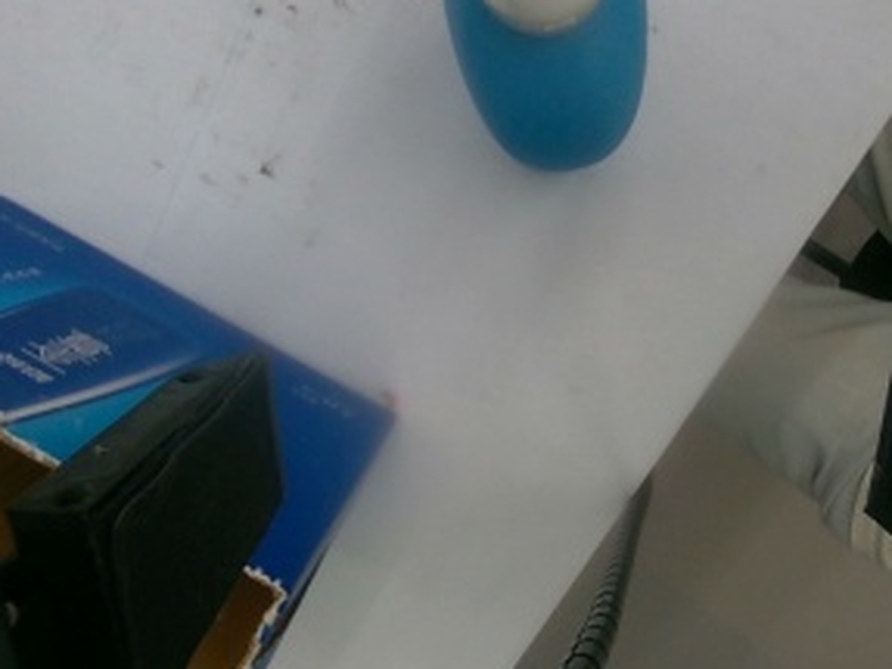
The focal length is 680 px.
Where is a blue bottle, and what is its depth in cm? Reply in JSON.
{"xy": [548, 54], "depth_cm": 16.1}
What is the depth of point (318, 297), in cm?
36.2
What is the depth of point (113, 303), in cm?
31.6
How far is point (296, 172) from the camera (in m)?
0.347
